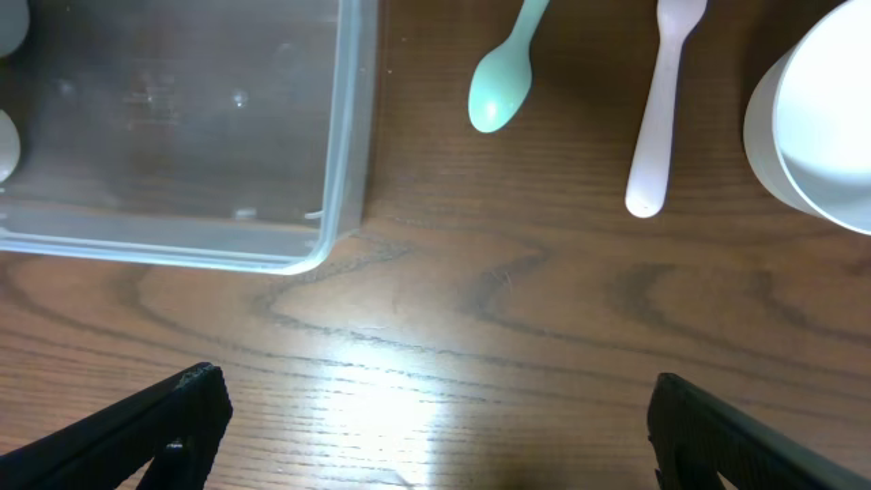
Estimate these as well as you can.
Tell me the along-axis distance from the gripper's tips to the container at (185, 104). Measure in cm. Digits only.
22.2
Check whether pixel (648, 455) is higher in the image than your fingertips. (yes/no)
no
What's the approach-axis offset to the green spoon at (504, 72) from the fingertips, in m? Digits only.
0.201
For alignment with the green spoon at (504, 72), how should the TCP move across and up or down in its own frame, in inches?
1.6 right, 2.2 up
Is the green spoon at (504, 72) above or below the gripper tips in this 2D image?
above
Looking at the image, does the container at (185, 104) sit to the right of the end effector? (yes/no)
no
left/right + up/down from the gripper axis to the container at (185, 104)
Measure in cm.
16.1 left, 3.5 up
